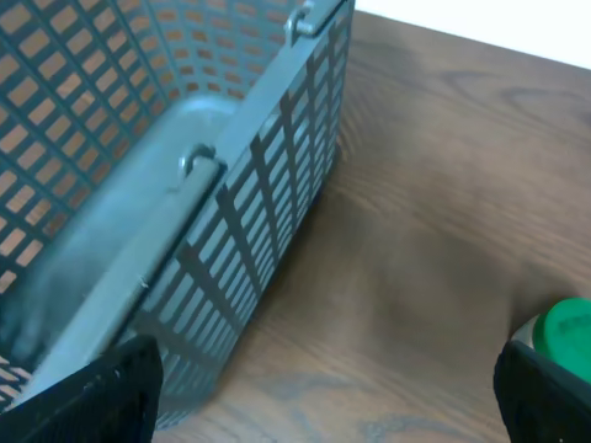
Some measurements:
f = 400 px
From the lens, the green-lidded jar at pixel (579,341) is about twenty-nine centimetres away.
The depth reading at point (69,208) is forty-five centimetres.
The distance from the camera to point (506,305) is thirty-nine centimetres.
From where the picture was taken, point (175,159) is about fifty centimetres away.
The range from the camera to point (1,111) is thirty-five centimetres.
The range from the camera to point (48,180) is forty-two centimetres.
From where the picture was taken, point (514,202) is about forty-four centimetres away.
